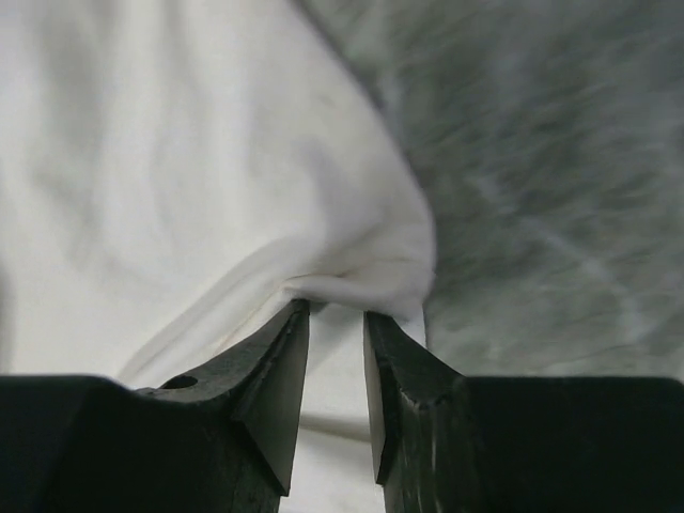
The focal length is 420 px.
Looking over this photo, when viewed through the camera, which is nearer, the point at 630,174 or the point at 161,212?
the point at 630,174

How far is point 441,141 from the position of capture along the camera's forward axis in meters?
0.12

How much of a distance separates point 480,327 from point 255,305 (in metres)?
0.08

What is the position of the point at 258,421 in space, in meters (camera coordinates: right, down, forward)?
(-0.016, 0.029, 0.074)

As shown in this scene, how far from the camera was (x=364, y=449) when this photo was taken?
19.1cm

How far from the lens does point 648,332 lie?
0.14 m

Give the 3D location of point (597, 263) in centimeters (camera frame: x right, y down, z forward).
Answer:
(7.7, 0.3, 13.0)

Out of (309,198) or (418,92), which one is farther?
(309,198)

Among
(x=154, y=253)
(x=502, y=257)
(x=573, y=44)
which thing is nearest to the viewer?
(x=573, y=44)

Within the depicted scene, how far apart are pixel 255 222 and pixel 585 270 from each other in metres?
0.11

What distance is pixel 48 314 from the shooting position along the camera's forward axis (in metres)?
0.18

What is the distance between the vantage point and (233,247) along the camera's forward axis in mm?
150

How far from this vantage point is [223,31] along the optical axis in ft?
0.36

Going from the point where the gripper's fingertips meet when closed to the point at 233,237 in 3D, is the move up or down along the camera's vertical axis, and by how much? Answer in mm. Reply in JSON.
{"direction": "up", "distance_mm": 24}

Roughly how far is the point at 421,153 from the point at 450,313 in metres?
0.06

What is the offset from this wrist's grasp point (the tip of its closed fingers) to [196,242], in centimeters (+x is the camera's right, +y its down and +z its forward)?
(-5.1, -2.3, 0.4)

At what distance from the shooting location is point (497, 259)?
134 mm

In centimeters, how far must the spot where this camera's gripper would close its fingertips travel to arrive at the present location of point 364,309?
1.1

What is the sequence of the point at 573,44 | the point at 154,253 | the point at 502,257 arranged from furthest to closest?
the point at 154,253 → the point at 502,257 → the point at 573,44

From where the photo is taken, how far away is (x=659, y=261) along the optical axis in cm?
12.6

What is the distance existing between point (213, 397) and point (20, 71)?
0.13 meters

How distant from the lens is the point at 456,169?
0.395ft

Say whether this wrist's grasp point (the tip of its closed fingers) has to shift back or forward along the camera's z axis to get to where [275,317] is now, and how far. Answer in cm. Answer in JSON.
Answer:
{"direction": "back", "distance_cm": 3.0}

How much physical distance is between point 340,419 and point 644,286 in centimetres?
12.9

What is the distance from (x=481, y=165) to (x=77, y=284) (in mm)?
165

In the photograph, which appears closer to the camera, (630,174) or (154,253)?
(630,174)

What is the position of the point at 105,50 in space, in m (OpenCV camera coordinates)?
(-0.070, -0.058, 0.118)
